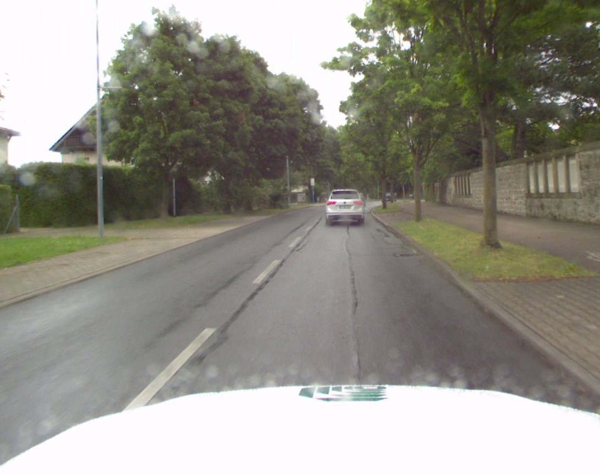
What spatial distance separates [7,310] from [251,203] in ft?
121

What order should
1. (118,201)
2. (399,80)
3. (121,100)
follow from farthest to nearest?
(118,201)
(121,100)
(399,80)

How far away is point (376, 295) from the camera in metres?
7.92

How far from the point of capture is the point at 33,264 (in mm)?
12419

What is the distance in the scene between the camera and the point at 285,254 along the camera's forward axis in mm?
13109

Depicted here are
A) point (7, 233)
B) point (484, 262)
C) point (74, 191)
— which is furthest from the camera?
point (74, 191)

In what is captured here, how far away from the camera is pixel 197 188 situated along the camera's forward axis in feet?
138

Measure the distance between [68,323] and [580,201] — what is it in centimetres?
1497

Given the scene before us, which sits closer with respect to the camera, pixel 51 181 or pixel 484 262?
pixel 484 262

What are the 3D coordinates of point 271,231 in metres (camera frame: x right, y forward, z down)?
(-1.04, 20.96, -0.25)

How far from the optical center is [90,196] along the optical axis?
26.8 m

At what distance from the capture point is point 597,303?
628 cm

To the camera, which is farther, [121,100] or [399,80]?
[121,100]

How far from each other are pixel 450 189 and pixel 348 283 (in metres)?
29.4

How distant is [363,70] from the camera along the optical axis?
67.3ft

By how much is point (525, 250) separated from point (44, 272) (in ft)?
31.1

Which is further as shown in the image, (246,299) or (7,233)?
(7,233)

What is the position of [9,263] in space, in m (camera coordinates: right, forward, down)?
(-6.35, 12.32, 0.52)

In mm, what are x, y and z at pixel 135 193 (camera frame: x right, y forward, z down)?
(-9417, 31438, -2588)

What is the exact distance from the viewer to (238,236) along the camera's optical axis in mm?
19201

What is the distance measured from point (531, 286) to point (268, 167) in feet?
101

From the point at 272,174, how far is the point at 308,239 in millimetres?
21403

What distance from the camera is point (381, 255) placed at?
1276cm
